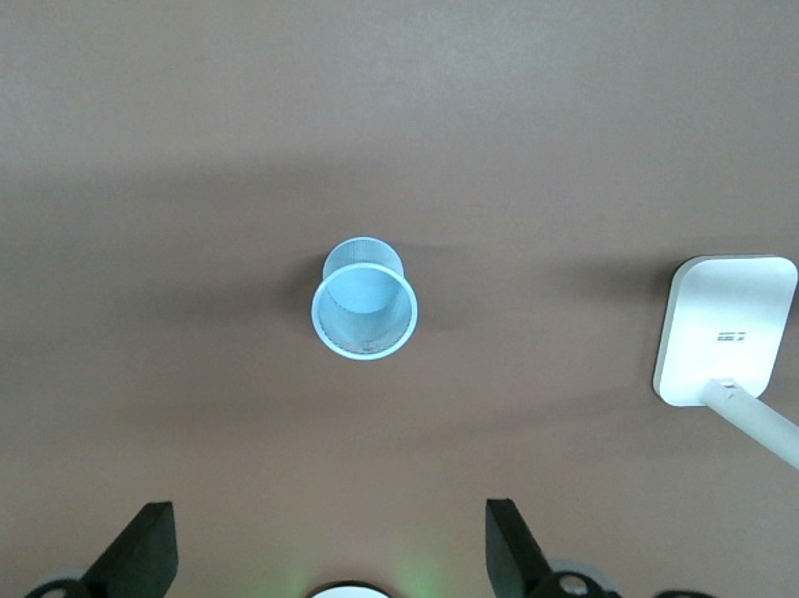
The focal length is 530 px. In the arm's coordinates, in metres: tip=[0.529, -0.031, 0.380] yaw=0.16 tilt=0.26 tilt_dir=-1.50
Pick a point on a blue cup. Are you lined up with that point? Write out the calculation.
Blue cup: at (363, 299)
Where the gripper would land: (356, 256)
Error right in the image ≈ 0.004 m
Error up in the image ≈ -0.064 m
Image right, in the arm's axes = (cos(yaw), sin(yaw)) = (cos(0.16), sin(0.16)) = (0.987, 0.159)
Image up, in the arm's axes = (-sin(yaw), cos(yaw)) = (-0.159, 0.987)
Move = error right × image right + error up × image up = 0.004 × (0.987, 0.159) + (-0.064) × (-0.159, 0.987) = (0.014, -0.063) m
Goal = tip + move = (0.529, -0.031) + (0.014, -0.063) = (0.543, -0.094) m
Length of the move = √(0.014² + (-0.063)²) = 0.065 m
Lined up (within 0.02 m)? 0.065 ≥ 0.02, so no
